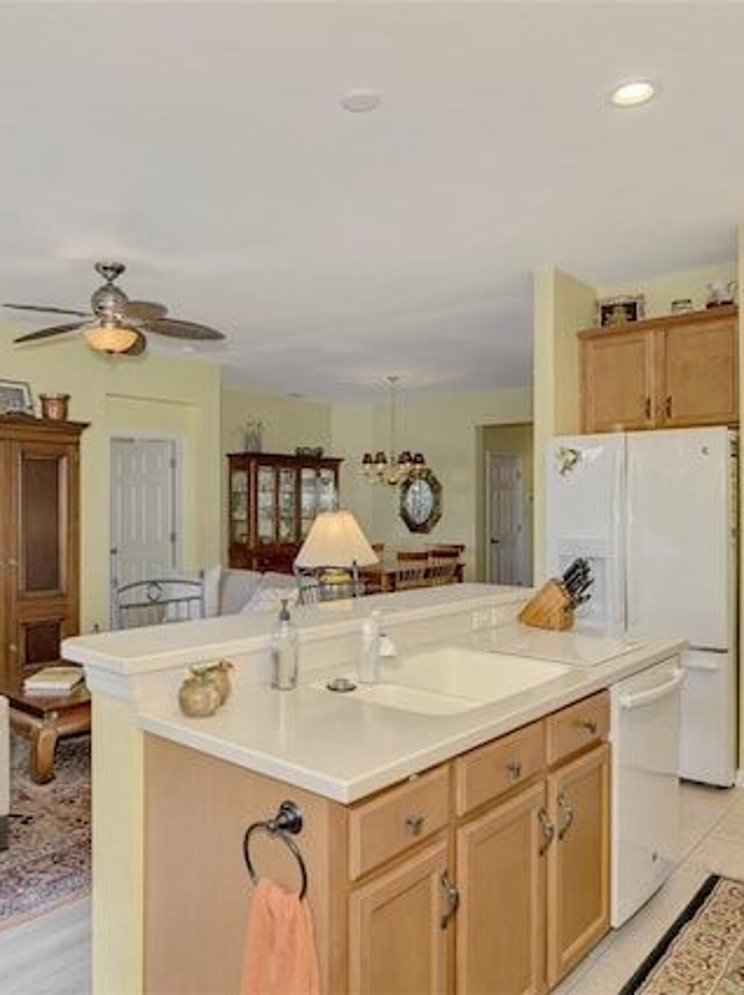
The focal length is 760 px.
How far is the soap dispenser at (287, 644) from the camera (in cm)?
202.7
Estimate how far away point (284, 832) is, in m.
1.455
